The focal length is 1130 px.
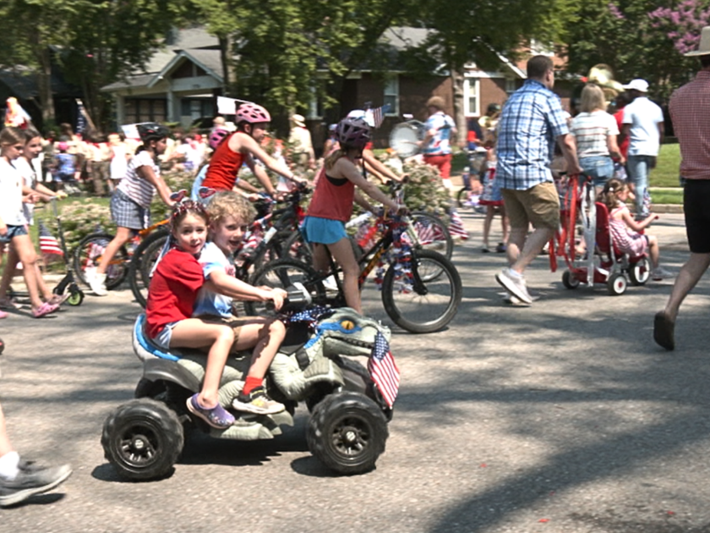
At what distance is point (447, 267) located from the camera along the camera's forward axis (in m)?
8.74

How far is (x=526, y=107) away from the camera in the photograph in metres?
9.57

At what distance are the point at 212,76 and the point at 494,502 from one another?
145ft

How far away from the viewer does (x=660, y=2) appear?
4855 centimetres

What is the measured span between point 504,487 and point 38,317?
6.15 meters

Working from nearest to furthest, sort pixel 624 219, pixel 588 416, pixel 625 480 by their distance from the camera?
pixel 625 480
pixel 588 416
pixel 624 219

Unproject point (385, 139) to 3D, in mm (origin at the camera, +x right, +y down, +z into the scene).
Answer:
(1378, -5851, 52096)

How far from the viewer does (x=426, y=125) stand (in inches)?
699

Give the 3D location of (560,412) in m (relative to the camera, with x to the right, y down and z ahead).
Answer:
(1.14, 0.81, 6.29)

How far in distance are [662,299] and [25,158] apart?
5.73 meters

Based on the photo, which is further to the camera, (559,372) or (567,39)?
(567,39)

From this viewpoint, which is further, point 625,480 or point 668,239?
point 668,239

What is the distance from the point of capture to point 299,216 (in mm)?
10102

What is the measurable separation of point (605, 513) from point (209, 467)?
6.41ft

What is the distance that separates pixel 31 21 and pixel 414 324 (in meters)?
25.7

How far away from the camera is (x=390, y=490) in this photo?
5.08 metres

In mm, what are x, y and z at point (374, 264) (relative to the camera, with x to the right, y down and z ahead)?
(156, -17, 8895)

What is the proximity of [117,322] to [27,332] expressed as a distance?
2.46 ft

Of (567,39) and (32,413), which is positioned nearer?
(32,413)

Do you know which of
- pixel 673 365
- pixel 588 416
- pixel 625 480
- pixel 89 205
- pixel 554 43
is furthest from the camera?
pixel 554 43

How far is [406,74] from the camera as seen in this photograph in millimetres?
43824

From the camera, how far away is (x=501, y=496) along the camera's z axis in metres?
4.94

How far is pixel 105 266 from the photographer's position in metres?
11.0
